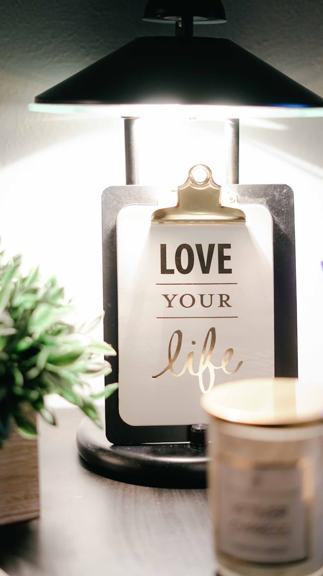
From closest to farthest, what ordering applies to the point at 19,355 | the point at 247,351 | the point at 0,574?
the point at 0,574, the point at 19,355, the point at 247,351

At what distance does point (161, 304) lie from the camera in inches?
26.8

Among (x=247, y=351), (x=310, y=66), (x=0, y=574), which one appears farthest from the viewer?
(x=310, y=66)

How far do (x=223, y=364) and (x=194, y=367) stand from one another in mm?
33

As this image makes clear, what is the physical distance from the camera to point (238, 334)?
69 cm

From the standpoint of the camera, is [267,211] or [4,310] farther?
[267,211]

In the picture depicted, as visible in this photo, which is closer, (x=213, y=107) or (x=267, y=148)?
(x=213, y=107)

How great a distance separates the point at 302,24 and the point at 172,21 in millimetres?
215

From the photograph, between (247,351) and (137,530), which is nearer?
(137,530)

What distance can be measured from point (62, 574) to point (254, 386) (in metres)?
0.21

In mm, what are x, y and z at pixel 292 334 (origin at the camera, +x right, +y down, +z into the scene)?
(149, 53, 697)

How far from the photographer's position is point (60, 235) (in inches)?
34.7

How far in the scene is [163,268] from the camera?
26.8 inches

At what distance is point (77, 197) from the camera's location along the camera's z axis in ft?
2.88

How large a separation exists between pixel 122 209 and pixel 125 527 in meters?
0.33

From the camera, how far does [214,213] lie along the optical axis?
679mm

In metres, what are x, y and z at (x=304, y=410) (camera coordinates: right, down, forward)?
(0.10, 0.09, 0.44)

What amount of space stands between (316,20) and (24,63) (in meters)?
0.41

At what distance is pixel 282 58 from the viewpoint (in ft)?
2.84

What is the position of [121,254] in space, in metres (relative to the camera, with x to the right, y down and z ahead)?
(-0.04, -0.04, 0.68)

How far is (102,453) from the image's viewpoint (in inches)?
25.6

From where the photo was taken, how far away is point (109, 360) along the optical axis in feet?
2.23

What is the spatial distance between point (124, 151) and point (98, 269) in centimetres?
17
